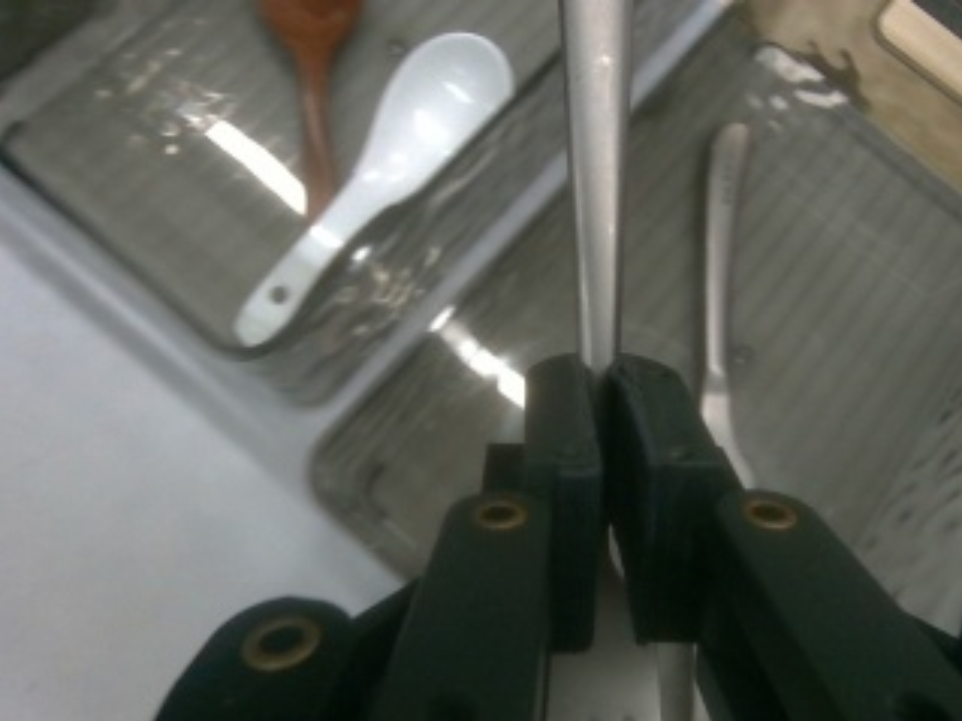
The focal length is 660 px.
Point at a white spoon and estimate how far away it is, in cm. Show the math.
Pixel: (447, 88)
Edges: (248, 297), (489, 44)
Size in the image = sqrt((489 - 248)^2 + (297 - 44)^2) = 349 px
Physical size: about 12.4 cm
Depth = focal length * physical size / size in the image = 660 * 12.4 / 349 = 23.4 cm
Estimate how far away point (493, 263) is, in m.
0.24
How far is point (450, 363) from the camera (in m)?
0.23
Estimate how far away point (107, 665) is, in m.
0.20
